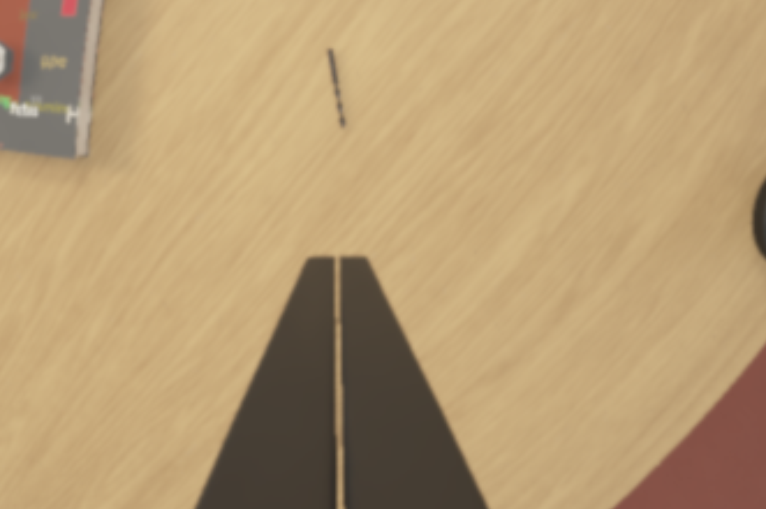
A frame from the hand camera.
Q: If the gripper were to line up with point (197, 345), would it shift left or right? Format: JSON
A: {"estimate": "left"}
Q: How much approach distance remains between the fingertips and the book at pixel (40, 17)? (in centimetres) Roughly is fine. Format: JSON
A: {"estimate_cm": 26}
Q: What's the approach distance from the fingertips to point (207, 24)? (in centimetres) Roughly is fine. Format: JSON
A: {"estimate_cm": 27}
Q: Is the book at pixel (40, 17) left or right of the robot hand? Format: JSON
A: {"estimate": "left"}
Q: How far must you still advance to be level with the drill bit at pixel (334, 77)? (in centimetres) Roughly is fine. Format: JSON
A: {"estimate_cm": 26}
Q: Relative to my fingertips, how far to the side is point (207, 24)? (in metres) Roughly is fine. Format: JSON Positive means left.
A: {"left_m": 0.09}
